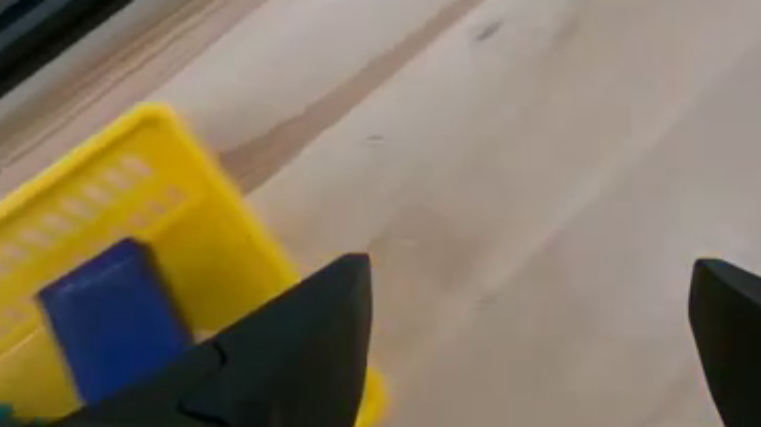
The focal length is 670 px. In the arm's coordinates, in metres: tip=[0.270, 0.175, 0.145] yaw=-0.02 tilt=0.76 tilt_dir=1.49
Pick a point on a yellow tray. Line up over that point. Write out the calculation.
Yellow tray: pixel (30, 285)
Going straight down, the gripper lands at: (481, 390)
Offset right in the picture ≈ -0.144 m
Offset up in the picture ≈ 0.029 m
Picture right, in the arm's axes = (cos(yaw), sin(yaw)) = (cos(-0.02), sin(-0.02)) = (1.000, -0.020)
Picture up, in the arm's axes = (-sin(yaw), cos(yaw)) = (0.020, 1.000)
Move = offset right × picture right + offset up × picture up = -0.144 × (1.000, -0.020) + 0.029 × (0.020, 1.000) = (-0.143, 0.032) m
New position = tip + move = (0.270, 0.175) + (-0.143, 0.032) = (0.127, 0.207) m
Length of the move = √((-0.143)² + 0.032²) = 0.147 m
Lined up to begin with (within 0.02 m)? 0.147 ≥ 0.02, so no
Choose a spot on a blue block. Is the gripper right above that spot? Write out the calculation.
Blue block: pixel (117, 314)
Going straight down, the gripper lands at: (481, 390)
Offset right in the picture ≈ -0.111 m
Offset up in the picture ≈ 0.019 m
Picture right, in the arm's axes = (cos(yaw), sin(yaw)) = (cos(-0.02), sin(-0.02)) = (1.000, -0.020)
Picture up, in the arm's axes = (-sin(yaw), cos(yaw)) = (0.020, 1.000)
Move = offset right × picture right + offset up × picture up = -0.111 × (1.000, -0.020) + 0.019 × (0.020, 1.000) = (-0.111, 0.021) m
New position = tip + move = (0.270, 0.175) + (-0.111, 0.021) = (0.159, 0.196) m
Length of the move = √((-0.111)² + 0.021²) = 0.113 m
Lined up (within 0.02 m)? 0.113 ≥ 0.02, so no
